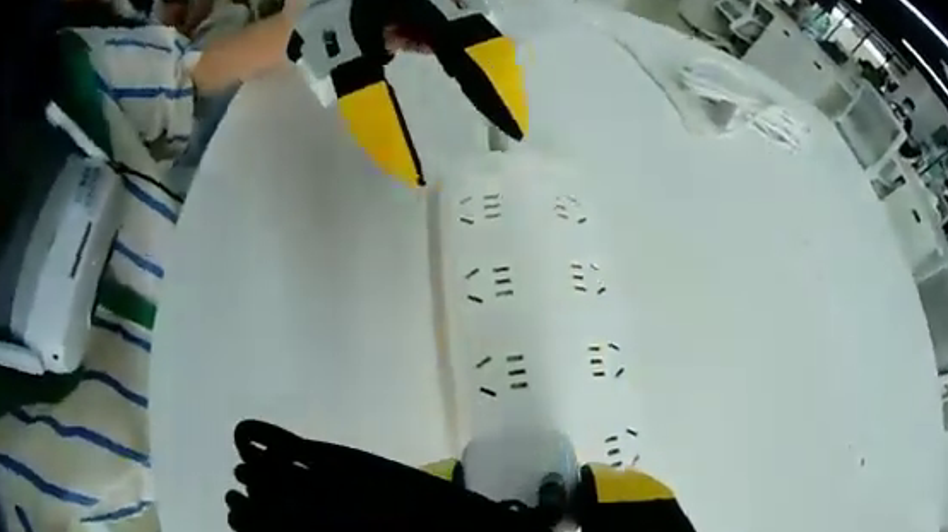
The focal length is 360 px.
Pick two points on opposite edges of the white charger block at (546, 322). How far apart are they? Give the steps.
Physical size ≈ 11.5 cm
Edge pixels: (439, 340), (623, 310)
Apparent size = sqrt((623 - 439)^2 + (340 - 310)^2) = 186 px
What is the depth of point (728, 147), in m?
0.343
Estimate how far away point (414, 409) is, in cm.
18.4
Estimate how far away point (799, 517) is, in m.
0.210
